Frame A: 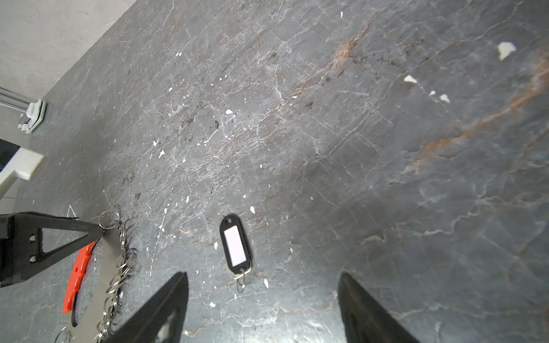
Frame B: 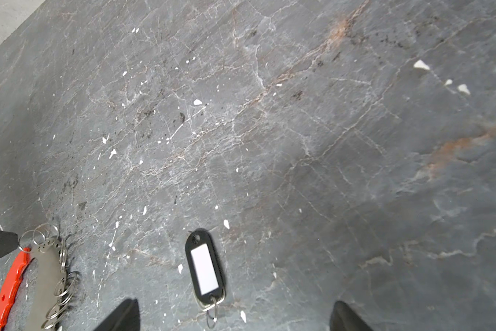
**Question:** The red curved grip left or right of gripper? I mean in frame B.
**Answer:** left

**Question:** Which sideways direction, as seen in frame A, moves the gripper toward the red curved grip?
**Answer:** left

